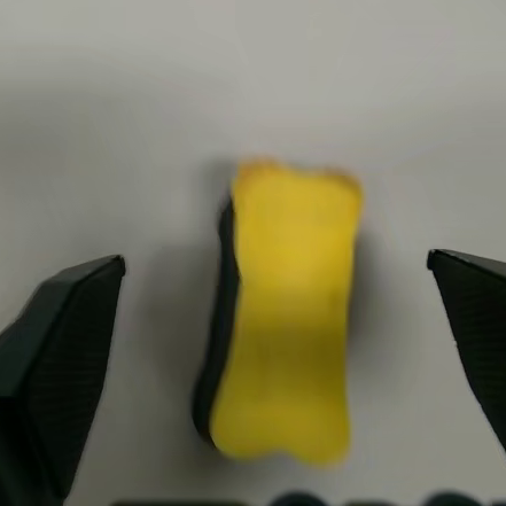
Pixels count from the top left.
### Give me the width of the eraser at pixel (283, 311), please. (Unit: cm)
About 3.7 cm, judging by the image.

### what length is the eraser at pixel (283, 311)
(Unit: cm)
Roughly 7.7 cm at its longest.

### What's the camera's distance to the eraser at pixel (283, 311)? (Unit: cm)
11.9 cm, roughly.

